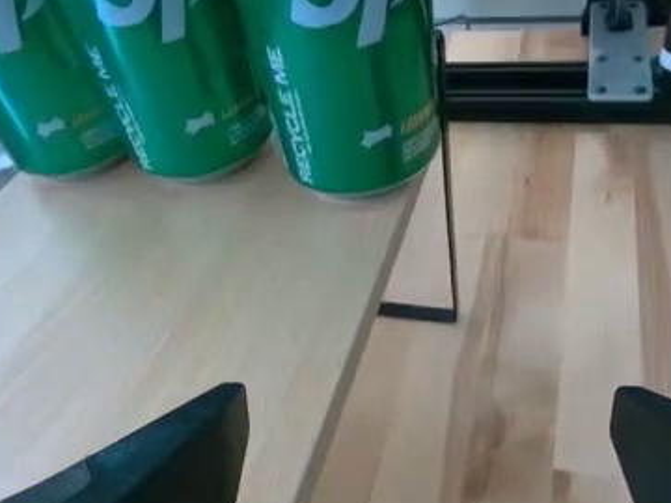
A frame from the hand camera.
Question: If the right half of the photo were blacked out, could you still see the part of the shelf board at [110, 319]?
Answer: yes

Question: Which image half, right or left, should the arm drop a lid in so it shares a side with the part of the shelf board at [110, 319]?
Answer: left

